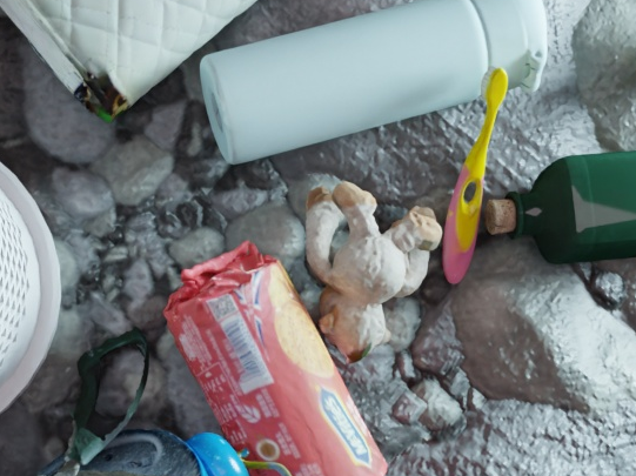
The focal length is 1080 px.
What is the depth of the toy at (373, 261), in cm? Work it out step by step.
Endpoints: (350, 181), (350, 362)
True span ≈ 10.9 cm
Span in the image = 362 - 181 = 181 px
Depth = focal length × true span / span in the image = 1080 × 10.9 / 181 = 65.0 cm
